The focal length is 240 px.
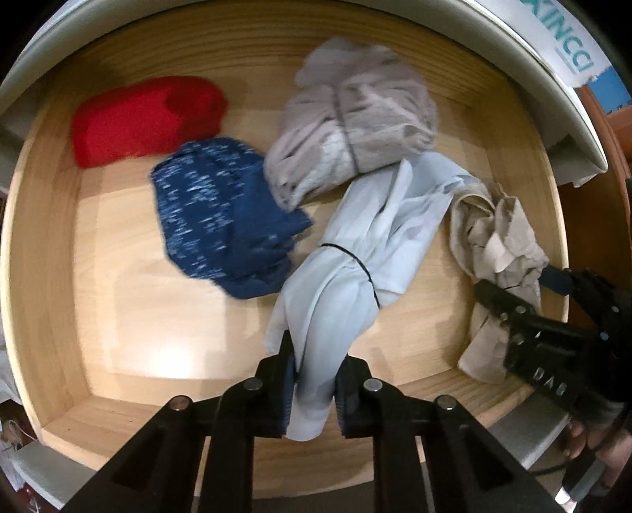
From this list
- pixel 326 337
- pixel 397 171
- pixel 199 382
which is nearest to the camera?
pixel 326 337

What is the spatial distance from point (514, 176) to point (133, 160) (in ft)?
1.237

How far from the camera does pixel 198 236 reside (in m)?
0.134

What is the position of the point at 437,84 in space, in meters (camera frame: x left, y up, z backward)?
(-0.145, 0.218, -0.194)

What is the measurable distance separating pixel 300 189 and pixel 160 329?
14.3cm

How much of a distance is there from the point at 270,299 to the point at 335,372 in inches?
3.53

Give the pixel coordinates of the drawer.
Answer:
(59, 252)

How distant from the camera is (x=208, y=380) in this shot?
0.529ft

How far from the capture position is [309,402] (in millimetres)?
98

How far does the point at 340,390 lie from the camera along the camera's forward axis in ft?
0.269

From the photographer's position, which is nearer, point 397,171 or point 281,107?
point 397,171

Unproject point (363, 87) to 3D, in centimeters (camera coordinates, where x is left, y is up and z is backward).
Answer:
(-2.8, 10.3, -10.6)

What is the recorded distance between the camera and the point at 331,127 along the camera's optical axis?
0.121 metres

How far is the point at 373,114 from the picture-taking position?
108 mm

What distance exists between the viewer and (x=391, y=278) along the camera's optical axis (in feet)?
0.420

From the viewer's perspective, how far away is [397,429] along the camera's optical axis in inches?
2.21

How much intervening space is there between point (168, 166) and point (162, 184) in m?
0.013

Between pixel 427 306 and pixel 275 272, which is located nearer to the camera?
pixel 275 272
